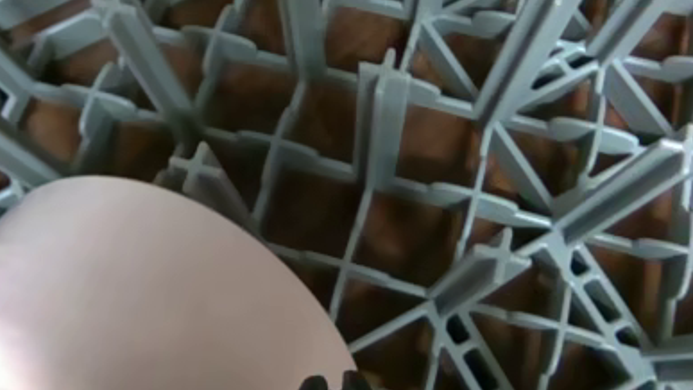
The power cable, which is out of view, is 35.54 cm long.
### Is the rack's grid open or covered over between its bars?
The grid is open, with gaps between its bars.

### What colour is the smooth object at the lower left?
Pale pink

### Between the pinkish bowl located at (x=97, y=360) and the surface at (x=378, y=6), which is at greater depth? Return JSON.
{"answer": "surface at (x=378, y=6)"}

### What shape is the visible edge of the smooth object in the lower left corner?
Its visible edge is a rounded curve.

### Give me the depth of the surface at (x=314, y=237). Report lengths in inches. A rough figure will do. Return JSON.
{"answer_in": 9}

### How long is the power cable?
35.54 cm

